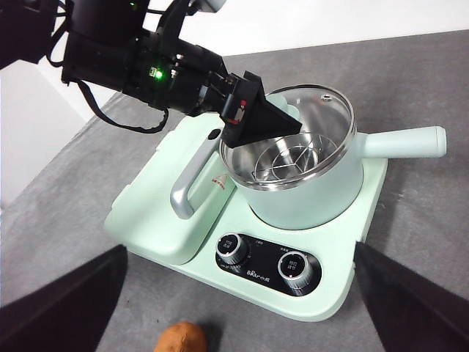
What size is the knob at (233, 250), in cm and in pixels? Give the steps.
Real size ≈ 3.7 cm
Opposite edges: (220, 237), (242, 259)
Apparent size = √((242 - 220)² + (259 - 237)²) = 31 px
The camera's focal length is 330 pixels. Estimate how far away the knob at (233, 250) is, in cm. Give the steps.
Depth = focal length × real size / apparent size = 330 × 3.7 / 31 = 39.4 cm
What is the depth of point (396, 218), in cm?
41.2
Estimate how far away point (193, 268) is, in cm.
41.4
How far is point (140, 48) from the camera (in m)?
0.282
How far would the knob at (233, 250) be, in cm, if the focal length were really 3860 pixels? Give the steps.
Depth = focal length × real size / apparent size = 3860 × 3.7 / 31 = 460.7 cm
